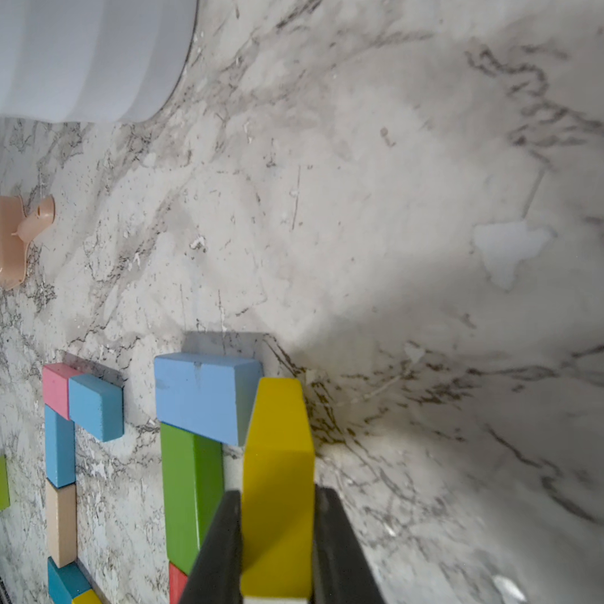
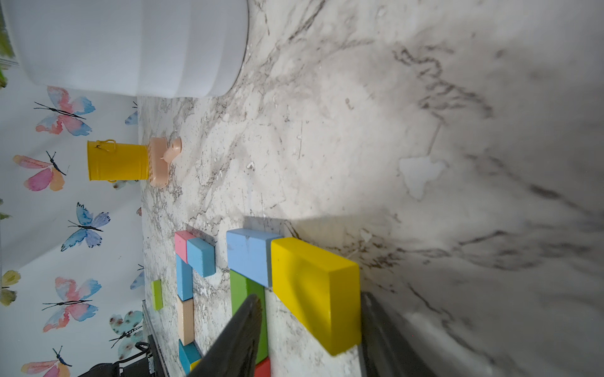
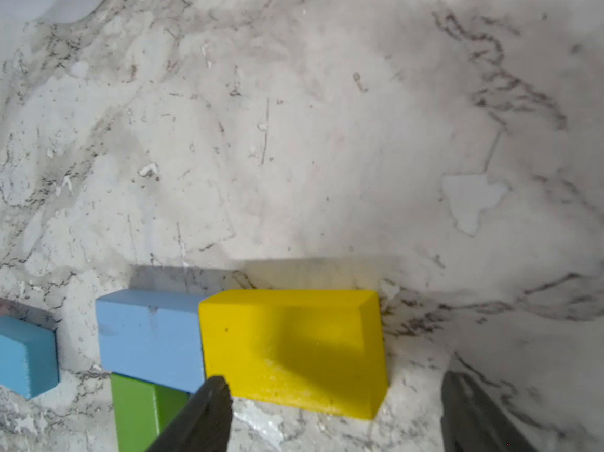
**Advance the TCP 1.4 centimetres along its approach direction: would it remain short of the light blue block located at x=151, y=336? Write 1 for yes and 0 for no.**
1

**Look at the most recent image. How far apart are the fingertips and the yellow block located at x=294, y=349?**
The gap is 1.6 centimetres.

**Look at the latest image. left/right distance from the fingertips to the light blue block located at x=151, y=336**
Probably 6.8 centimetres left.

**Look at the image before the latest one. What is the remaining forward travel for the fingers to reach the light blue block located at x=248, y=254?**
I'd say 5.0 centimetres.

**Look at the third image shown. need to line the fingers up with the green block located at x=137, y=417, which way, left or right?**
left

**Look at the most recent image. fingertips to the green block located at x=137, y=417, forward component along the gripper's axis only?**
Something like 2.5 centimetres.

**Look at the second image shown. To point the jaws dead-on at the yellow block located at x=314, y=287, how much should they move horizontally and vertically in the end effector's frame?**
Slide 0.4 centimetres right and 1.3 centimetres up.

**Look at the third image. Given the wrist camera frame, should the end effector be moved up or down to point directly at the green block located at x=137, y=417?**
Nudge it down.

